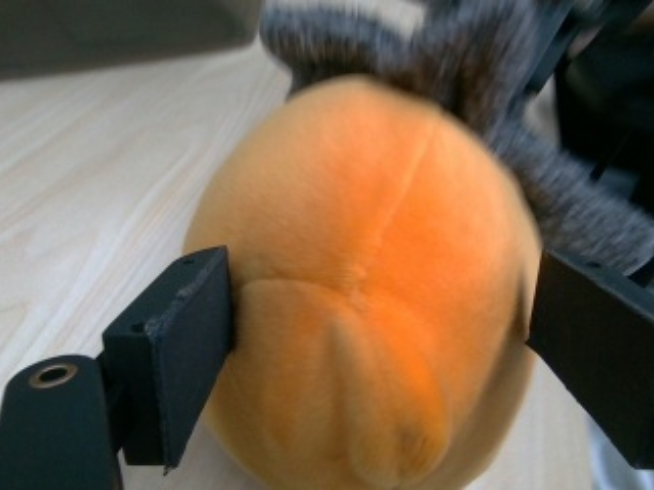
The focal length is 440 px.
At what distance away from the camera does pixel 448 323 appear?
0.333 ft

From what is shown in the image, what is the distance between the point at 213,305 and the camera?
0.09 m

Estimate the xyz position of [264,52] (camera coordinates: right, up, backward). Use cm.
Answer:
(-4.6, 14.3, -32.9)

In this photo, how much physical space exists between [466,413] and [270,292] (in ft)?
0.20

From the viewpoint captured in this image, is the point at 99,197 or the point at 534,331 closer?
the point at 534,331

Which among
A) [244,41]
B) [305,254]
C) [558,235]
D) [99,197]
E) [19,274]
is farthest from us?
[244,41]

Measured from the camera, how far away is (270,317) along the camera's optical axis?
0.298 ft

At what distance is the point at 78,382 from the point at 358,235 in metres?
0.05

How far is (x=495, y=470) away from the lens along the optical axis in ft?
0.56

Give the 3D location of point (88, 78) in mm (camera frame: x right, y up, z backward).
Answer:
(-141, 99, -265)

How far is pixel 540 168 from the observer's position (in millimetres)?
135

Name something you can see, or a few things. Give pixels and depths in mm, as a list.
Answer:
- orange plush toy (370, 254): 86 mm
- grey cover (481, 62): 113 mm

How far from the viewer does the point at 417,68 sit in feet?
0.39

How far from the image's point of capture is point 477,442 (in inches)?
4.62

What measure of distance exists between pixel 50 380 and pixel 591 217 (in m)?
0.15

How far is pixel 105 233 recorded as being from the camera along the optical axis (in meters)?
0.20

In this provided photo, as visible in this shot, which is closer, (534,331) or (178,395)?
(178,395)

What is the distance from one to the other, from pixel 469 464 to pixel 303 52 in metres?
0.13
